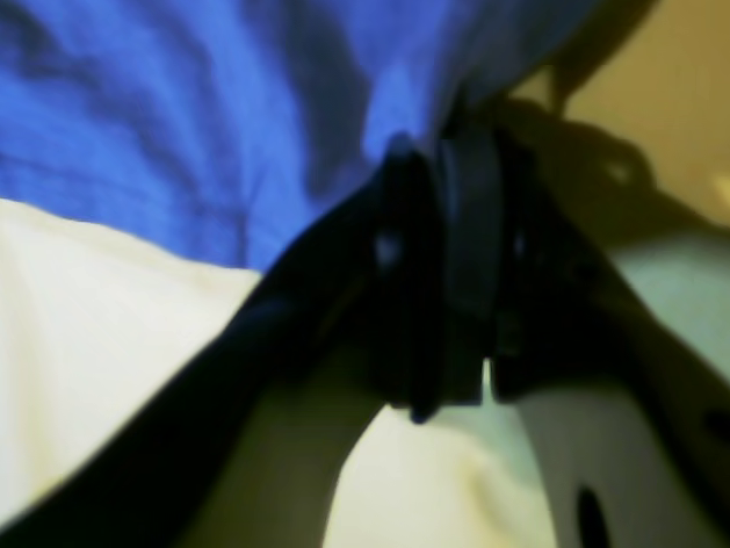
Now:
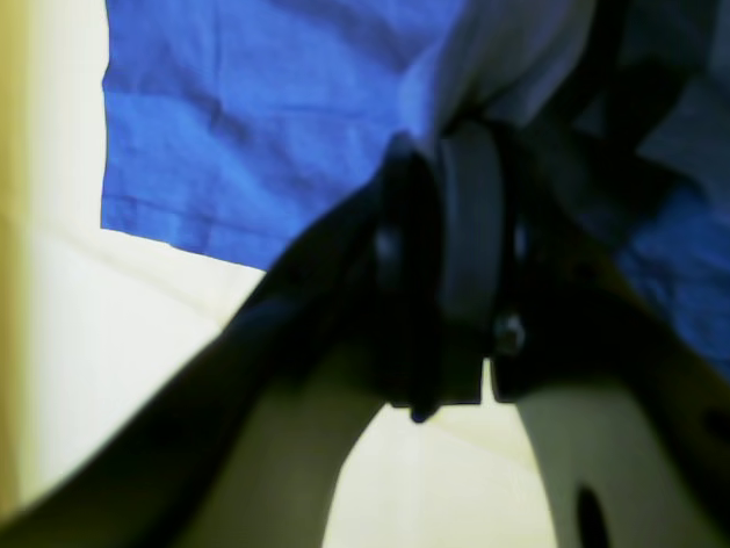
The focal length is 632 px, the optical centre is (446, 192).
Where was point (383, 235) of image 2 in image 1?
on the gripper
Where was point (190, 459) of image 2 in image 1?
on the gripper
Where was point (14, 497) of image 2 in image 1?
out of view
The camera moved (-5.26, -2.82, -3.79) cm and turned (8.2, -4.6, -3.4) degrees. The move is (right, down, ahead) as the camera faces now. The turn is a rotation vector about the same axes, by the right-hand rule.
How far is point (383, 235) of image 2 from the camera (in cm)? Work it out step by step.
Match in image 1: it moves with the camera, so can't triangulate
Depth by eye: about 9.1 cm
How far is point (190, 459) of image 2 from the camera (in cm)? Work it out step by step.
Match in image 1: it moves with the camera, so can't triangulate
Depth by eye: about 5.7 cm
